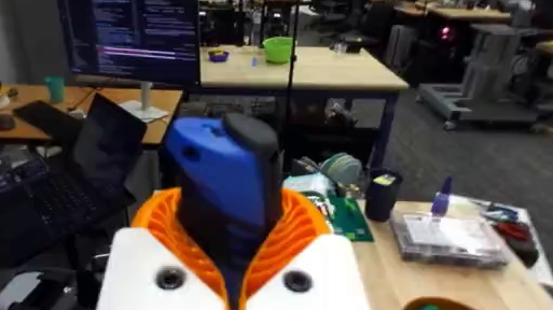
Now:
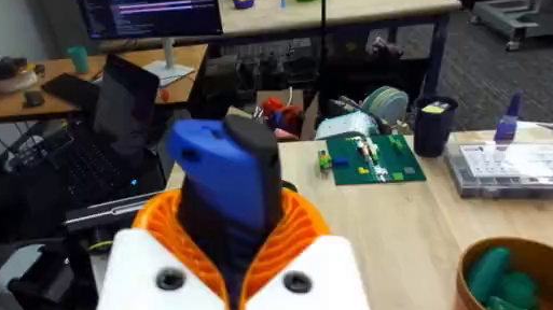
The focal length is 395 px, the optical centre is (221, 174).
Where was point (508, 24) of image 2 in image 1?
[446, 106]
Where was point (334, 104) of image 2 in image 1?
[297, 164]
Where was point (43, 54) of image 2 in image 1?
[14, 78]
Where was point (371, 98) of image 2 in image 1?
[329, 162]
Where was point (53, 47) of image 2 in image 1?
[25, 73]
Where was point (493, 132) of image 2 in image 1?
[430, 205]
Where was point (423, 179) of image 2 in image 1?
[371, 240]
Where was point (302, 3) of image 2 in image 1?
[271, 65]
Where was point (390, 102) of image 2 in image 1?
[346, 168]
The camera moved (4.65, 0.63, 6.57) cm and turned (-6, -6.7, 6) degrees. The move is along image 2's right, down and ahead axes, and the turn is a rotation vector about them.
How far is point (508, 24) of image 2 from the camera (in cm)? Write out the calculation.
In image 1: (446, 106)
Lens distortion: small
Without the rotation = (446, 106) rotated by (6, 6.7, -6) degrees = (508, 27)
Disparity in y = 27 - 24 = 3 px, too small to triangulate
Depth ≈ 336.3 cm
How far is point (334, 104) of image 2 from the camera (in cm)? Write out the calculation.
In image 1: (297, 164)
Lens distortion: small
Without the rotation = (297, 164) rotated by (6, 6.7, -6) degrees = (343, 111)
Disparity in x = 343 - 334 = 9 px, too small to triangulate
Depth ≈ 110.1 cm
